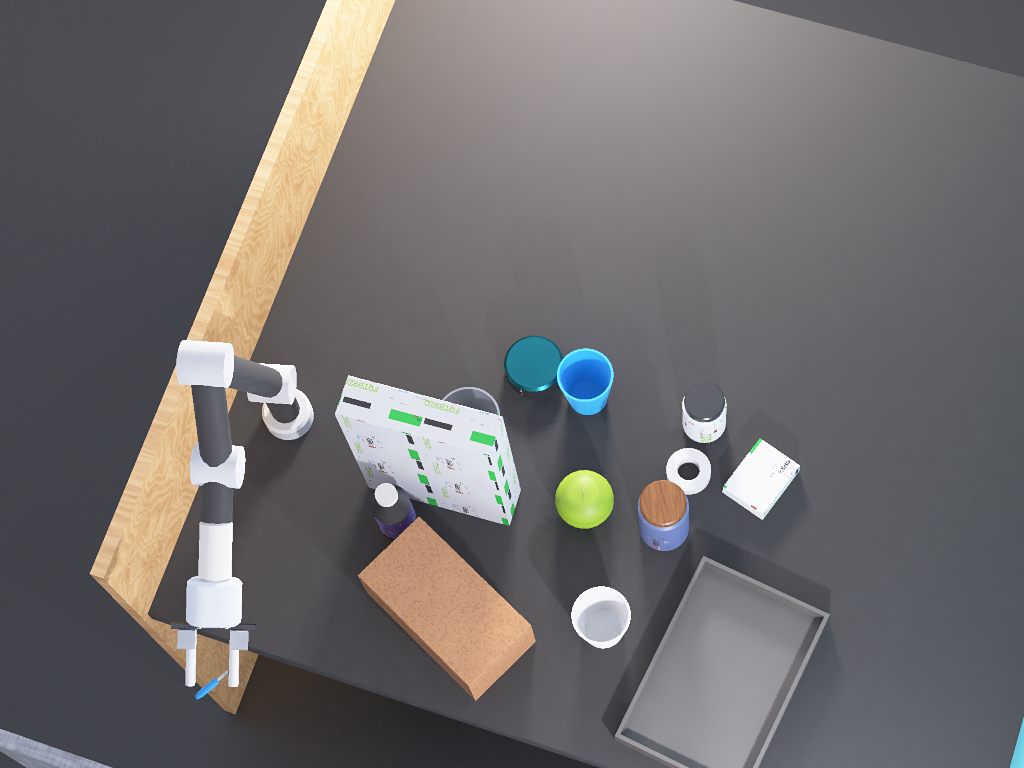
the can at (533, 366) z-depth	10.5 feet
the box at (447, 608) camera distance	10.0 feet
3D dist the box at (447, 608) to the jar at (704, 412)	1.4 feet
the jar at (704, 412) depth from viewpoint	10.2 feet
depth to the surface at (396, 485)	10.2 feet
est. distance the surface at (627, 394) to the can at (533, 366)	0.5 feet
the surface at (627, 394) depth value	10.6 feet
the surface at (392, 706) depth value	12.4 feet
